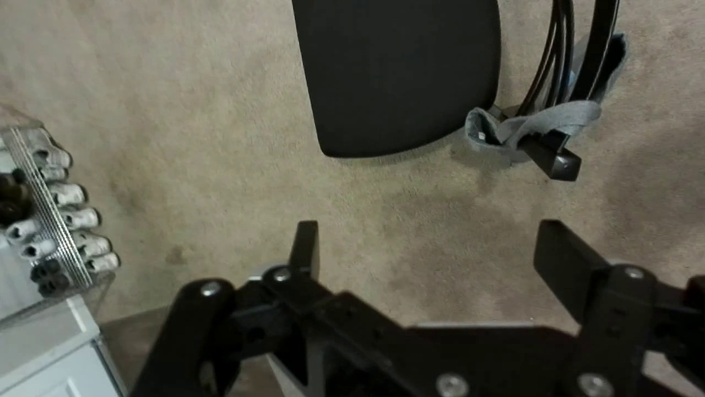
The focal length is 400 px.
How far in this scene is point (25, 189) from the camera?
2.107 metres

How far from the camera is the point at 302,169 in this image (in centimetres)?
158.1

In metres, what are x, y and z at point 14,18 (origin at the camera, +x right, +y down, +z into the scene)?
(-1.730, -0.920, 2.055)

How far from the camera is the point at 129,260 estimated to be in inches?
86.45

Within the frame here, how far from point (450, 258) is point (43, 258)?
210.4 cm

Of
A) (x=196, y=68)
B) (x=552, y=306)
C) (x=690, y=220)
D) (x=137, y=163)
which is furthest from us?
(x=137, y=163)

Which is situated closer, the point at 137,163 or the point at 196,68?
the point at 196,68

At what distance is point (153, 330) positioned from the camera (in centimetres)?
228.5

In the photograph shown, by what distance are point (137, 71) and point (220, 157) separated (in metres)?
0.556

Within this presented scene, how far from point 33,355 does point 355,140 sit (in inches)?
93.07

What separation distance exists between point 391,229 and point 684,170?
873mm

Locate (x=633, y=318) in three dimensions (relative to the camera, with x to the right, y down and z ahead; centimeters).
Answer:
(6.2, 2.7, 9.0)

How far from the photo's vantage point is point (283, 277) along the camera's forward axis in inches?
4.49

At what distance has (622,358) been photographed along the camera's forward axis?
0.249 ft

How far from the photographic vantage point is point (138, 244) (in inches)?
83.67

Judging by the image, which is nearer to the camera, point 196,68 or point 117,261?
point 196,68

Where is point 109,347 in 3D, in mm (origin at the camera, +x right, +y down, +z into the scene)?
(-1542, 926, 2536)

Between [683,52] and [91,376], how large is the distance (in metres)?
3.133

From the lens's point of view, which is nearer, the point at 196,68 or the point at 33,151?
the point at 196,68

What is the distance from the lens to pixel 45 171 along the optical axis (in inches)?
83.17

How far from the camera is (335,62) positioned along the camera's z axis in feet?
2.953

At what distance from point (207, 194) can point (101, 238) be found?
84.5 centimetres

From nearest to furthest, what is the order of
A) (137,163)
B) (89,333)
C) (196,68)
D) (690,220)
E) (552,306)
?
(690,220) → (552,306) → (196,68) → (137,163) → (89,333)
